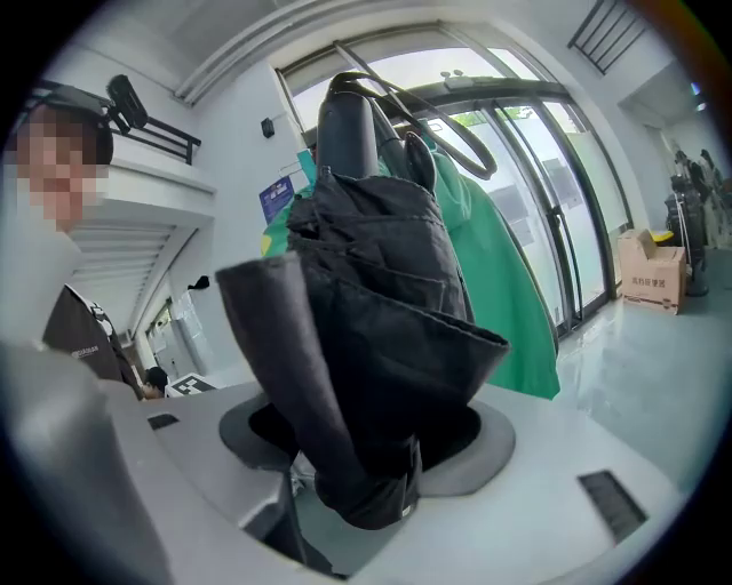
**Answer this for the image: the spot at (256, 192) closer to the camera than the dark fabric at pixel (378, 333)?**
No.

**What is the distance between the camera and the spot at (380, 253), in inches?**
2.8 in from the camera.

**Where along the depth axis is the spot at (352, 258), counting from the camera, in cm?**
Around 7.2 cm.

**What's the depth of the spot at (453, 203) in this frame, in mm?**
Its depth is about 216 mm.

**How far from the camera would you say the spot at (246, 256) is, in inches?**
I'd say 48.4 in.

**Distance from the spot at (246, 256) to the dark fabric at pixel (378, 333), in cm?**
~155.4 cm

